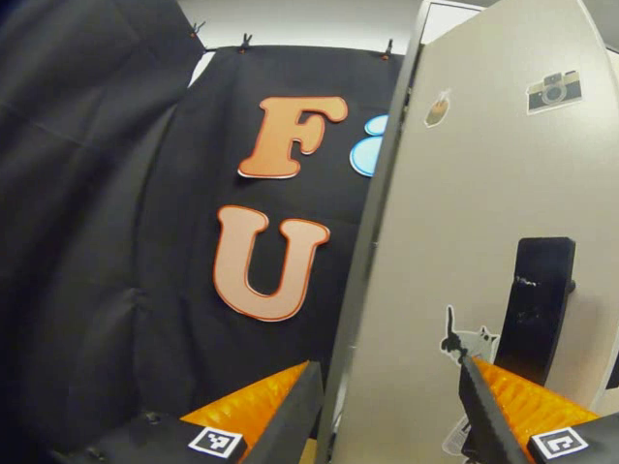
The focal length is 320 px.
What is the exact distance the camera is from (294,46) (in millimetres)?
993

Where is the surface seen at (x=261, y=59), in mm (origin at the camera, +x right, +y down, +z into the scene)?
(-227, -717, 994)

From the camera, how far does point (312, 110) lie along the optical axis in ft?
2.922

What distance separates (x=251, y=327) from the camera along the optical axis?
79.7 cm

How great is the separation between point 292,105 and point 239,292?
0.648m

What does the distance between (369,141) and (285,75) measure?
439 mm

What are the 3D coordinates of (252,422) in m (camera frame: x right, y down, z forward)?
(-0.027, 0.080, 0.095)

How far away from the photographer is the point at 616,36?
2.253ft

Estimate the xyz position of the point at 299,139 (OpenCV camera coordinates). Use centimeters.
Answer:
(-3.8, -30.5, 87.2)

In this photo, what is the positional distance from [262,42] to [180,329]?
121.2 cm

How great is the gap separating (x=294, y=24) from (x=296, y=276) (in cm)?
117.2

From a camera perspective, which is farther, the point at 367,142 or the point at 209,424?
the point at 367,142

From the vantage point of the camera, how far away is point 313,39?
1021 millimetres

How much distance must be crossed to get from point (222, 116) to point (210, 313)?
2.257 ft

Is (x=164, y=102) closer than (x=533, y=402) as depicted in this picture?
No

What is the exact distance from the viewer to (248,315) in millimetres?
803

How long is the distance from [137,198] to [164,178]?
109 mm

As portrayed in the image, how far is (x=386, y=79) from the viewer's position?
88.5 cm

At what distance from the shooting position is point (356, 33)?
101.5cm

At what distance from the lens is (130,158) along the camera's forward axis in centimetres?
78.1

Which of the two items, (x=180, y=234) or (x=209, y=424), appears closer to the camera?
(x=209, y=424)
